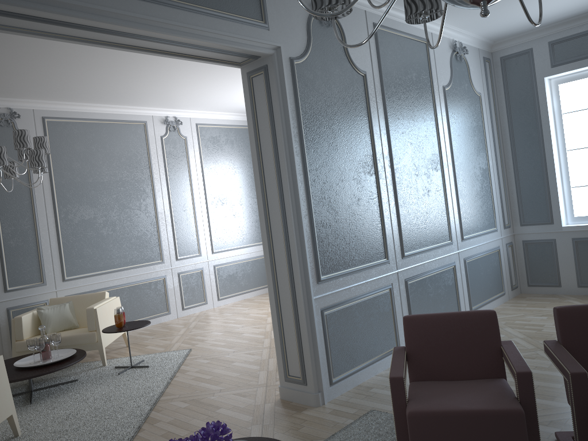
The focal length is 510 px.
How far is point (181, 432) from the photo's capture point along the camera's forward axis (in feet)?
9.87

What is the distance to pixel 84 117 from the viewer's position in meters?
5.97

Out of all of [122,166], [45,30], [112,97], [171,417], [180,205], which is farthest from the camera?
[180,205]

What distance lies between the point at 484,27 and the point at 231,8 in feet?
10.1

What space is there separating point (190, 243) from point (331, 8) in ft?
18.7

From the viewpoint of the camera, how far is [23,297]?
533 cm

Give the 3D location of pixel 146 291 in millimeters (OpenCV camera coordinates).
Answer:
(-1844, 1002, 6350)

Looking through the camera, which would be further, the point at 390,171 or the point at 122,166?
the point at 122,166

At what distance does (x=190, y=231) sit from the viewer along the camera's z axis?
6.90 m

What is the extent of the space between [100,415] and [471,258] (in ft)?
11.1

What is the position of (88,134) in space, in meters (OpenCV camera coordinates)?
(-2.42, -0.91, 5.99)

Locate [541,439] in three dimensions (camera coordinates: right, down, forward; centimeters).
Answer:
(118, 108, 241)

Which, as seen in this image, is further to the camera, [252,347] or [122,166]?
[122,166]

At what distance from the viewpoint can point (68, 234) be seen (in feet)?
18.8

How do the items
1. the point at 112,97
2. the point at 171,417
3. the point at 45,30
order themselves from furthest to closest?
the point at 112,97
the point at 171,417
the point at 45,30

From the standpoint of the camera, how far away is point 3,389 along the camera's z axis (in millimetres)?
3158

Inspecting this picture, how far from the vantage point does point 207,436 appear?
159 cm

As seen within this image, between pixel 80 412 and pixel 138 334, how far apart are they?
2430mm

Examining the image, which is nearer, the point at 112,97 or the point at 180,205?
the point at 112,97

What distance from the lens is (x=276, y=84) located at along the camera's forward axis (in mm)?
3133

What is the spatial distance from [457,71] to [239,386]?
3515 millimetres

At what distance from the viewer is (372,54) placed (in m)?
3.89

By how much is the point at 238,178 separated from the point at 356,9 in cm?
413
